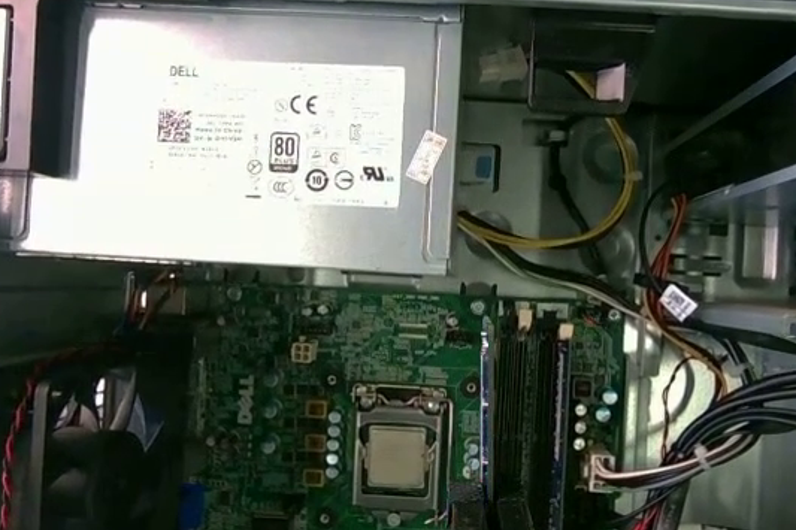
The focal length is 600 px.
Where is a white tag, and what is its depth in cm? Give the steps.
Pixel: (420, 170)
Edge pixels: (415, 179), (438, 135)
Size in the image = sqrt((438 - 415)^2 + (179 - 135)^2) = 50 px
Real size ≈ 1.5 cm
Depth = focal length * real size / size in the image = 600 * 1.5 / 50 = 18.0 cm
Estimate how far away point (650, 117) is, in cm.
31.9
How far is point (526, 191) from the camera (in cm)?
32.7
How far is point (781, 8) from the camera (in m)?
0.167
